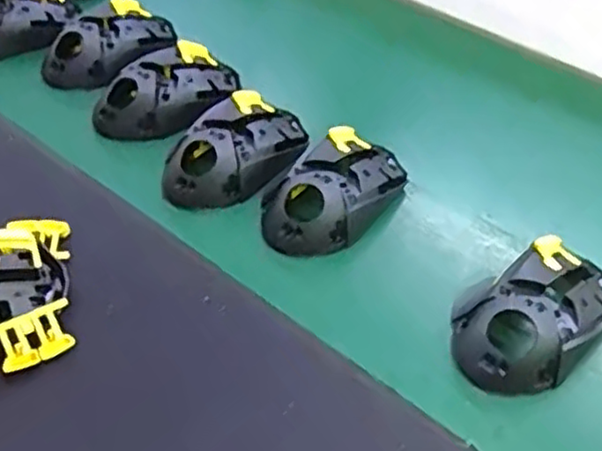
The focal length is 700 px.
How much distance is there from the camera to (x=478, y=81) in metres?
0.778

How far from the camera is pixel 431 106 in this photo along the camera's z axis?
33.01 inches

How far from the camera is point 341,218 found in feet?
1.472

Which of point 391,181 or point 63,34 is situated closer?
point 391,181

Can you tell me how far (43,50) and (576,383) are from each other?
63.5cm

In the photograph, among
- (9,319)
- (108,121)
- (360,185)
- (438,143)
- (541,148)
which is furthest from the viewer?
(438,143)

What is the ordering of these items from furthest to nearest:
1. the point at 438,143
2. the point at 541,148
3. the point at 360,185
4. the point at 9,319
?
the point at 438,143 → the point at 541,148 → the point at 360,185 → the point at 9,319

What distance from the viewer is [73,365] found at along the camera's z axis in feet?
1.245

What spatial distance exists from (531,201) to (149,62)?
1.483 feet

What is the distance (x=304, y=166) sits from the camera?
1.535 feet

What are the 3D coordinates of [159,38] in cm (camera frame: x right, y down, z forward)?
(-12.2, -16.1, 60.5)

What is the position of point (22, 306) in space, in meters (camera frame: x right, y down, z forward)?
(-0.150, 0.043, 0.382)

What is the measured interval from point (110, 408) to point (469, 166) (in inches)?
22.49

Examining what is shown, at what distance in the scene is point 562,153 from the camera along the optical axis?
0.746 m

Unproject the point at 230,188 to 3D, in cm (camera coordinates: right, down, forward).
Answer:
(-4.7, -2.5, 47.5)

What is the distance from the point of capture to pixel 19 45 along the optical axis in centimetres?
59.8

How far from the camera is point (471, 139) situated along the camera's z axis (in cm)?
80.7

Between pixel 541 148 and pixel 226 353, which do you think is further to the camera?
pixel 541 148

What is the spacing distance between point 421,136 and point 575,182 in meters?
0.198

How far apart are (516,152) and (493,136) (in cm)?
3.3

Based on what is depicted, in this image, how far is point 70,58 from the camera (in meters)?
0.573

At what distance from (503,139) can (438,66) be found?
0.113 m

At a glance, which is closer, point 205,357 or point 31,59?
point 205,357
